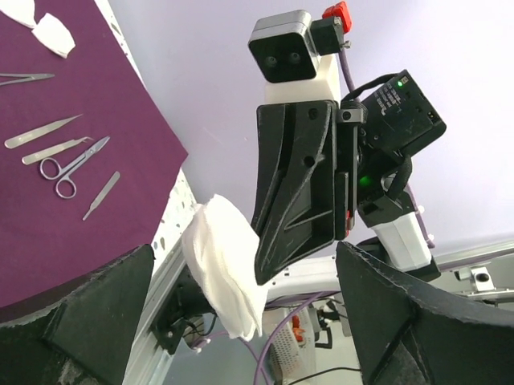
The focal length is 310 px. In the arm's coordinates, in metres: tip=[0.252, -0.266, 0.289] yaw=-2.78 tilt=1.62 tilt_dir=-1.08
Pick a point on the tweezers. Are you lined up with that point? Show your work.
Tweezers: at (24, 76)
Where the gripper would land if lowered straight down: (227, 251)
Offset right in the image ≈ -0.080 m
Offset up in the image ≈ 0.306 m
Image right, in the arm's axes = (cos(yaw), sin(yaw)) = (cos(-2.78), sin(-2.78)) = (-0.935, -0.354)
Image up, in the arm's axes = (-sin(yaw), cos(yaw)) = (0.354, -0.935)
Move = offset right × image right + offset up × image up = -0.080 × (-0.935, -0.354) + 0.306 × (0.354, -0.935) = (0.183, -0.258) m
New position = tip + move = (0.252, -0.266) + (0.183, -0.258) = (0.435, -0.524) m
Distance to move = √(0.183² + (-0.258)²) = 0.316 m
Lined up (within 0.02 m)? 0.316 ≥ 0.02, so no
